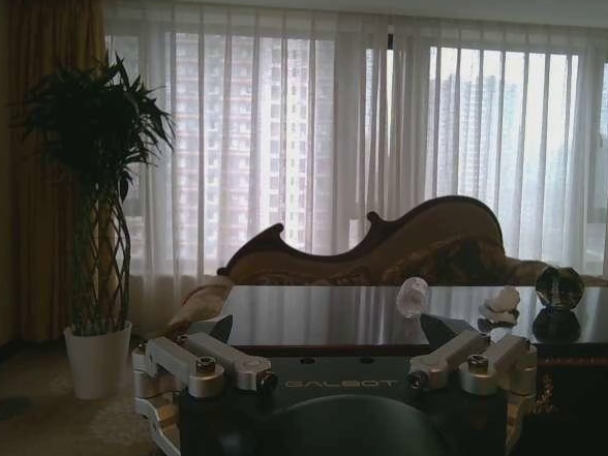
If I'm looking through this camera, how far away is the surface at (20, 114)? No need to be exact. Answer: 249 cm.
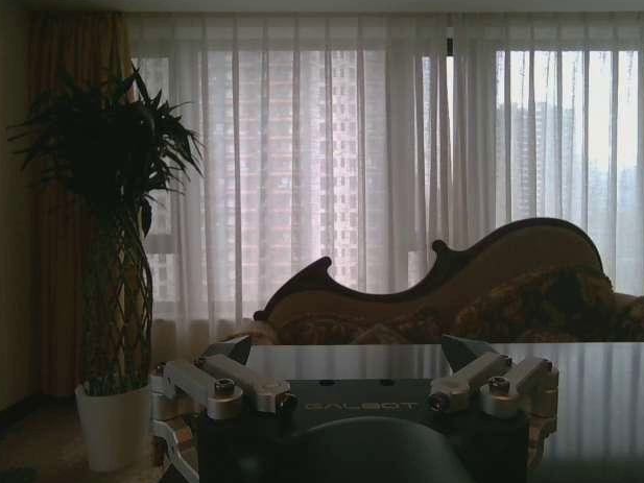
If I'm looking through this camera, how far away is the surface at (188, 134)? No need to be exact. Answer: 194 cm.
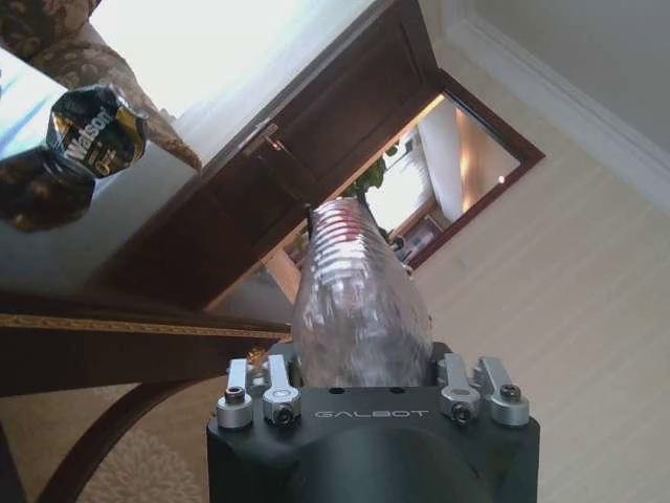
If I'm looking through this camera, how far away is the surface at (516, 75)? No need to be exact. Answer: 258 cm.
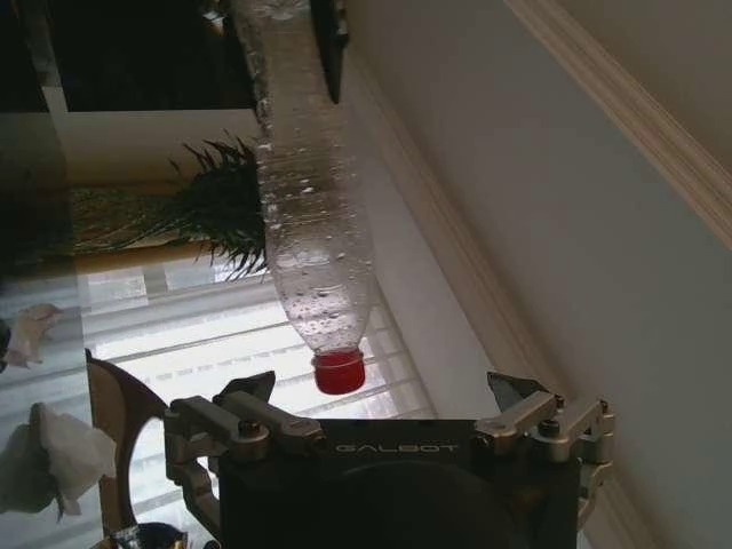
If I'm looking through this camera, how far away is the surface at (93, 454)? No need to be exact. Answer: 40 cm.
